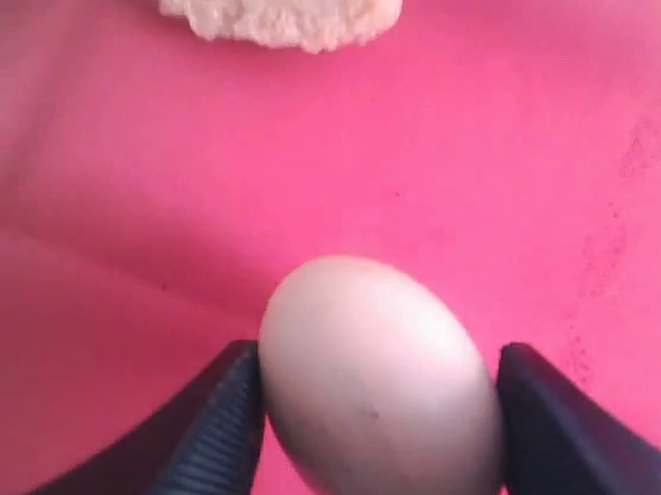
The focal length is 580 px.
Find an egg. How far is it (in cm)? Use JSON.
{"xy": [386, 417], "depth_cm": 9.3}
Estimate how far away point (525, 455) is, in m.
0.100
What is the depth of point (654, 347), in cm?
15.9
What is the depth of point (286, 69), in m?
0.169
